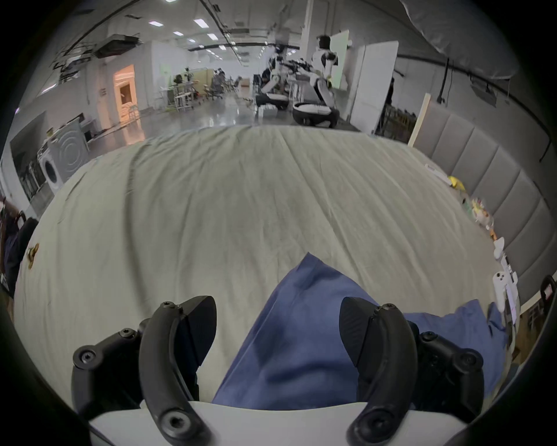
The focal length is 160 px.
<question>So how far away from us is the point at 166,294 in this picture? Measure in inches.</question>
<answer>5.8 in</answer>
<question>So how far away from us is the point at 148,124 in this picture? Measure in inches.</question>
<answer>110.4 in</answer>
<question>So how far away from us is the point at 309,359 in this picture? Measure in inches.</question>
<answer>4.6 in</answer>
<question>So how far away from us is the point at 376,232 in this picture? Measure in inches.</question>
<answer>9.4 in</answer>
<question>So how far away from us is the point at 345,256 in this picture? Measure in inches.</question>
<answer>8.0 in</answer>
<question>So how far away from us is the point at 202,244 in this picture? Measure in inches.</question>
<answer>7.7 in</answer>
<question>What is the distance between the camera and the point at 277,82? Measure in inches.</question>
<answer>103.9 in</answer>
